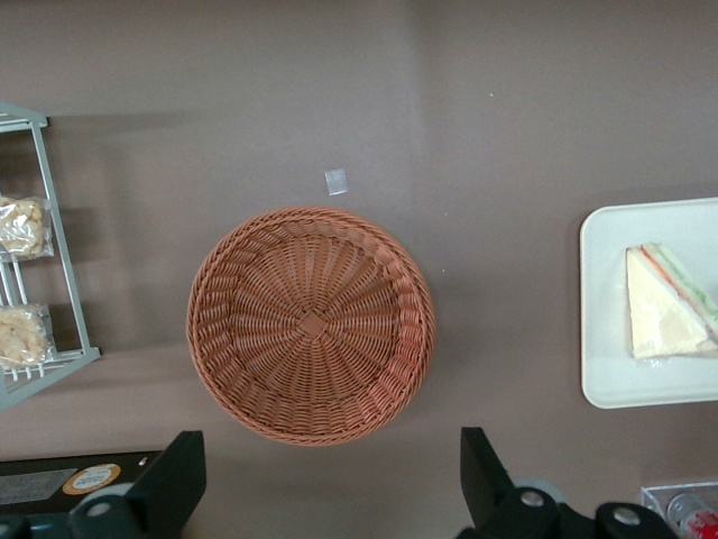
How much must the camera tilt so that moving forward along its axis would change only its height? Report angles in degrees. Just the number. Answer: 8
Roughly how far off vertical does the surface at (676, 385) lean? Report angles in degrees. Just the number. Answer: 89
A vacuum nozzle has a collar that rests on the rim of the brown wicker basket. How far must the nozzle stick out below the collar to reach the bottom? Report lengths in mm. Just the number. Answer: 46
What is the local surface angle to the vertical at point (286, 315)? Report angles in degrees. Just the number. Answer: 90
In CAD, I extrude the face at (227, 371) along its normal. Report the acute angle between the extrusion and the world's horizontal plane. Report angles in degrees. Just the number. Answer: 31
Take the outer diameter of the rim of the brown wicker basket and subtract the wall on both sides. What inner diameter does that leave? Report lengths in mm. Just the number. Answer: 273
